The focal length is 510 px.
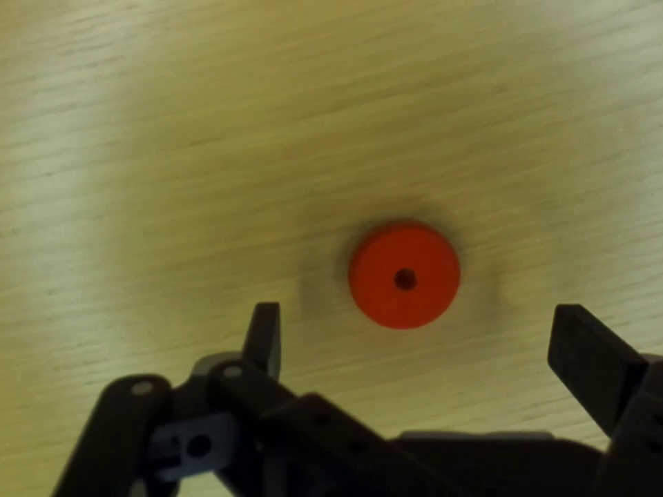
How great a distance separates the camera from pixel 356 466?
8.0 centimetres

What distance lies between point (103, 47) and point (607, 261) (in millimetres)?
180

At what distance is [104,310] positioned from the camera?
17.9 cm

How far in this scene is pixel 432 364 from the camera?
18.8 centimetres

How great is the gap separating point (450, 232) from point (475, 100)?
4.4 centimetres

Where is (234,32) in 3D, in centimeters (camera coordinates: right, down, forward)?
(-3.0, -6.6, 15.4)

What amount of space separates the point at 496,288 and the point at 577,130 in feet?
0.192

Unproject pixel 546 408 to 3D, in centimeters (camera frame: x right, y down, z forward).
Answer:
(8.2, 6.1, 19.5)

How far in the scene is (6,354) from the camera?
0.183 m

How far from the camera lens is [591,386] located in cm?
13.7

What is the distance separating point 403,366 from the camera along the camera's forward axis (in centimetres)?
18.8

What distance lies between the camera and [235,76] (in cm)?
15.8

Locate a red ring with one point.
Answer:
(405,276)

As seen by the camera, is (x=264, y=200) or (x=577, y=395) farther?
(x=264, y=200)

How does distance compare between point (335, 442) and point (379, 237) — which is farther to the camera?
point (379, 237)

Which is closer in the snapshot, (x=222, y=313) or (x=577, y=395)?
(x=577, y=395)

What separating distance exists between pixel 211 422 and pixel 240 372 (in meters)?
0.012

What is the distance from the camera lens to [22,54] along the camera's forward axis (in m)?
0.154
